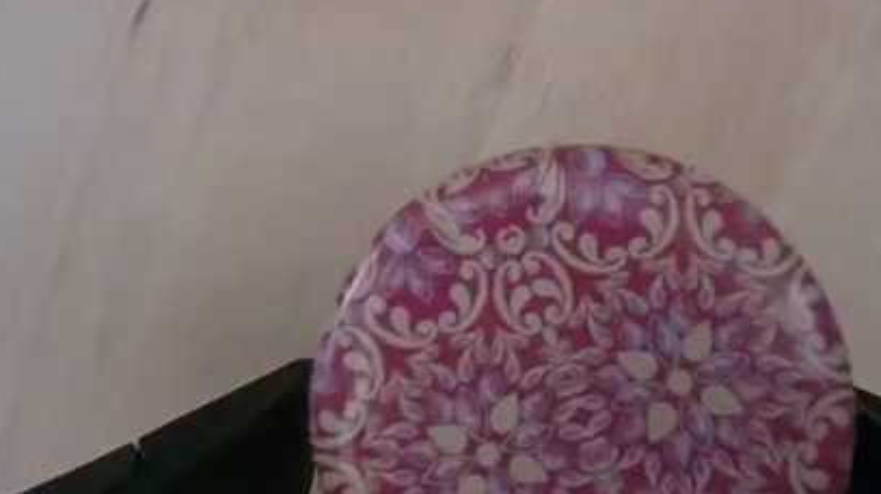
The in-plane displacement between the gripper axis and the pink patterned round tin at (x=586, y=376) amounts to 0.2 cm to the right and 1.8 cm up.
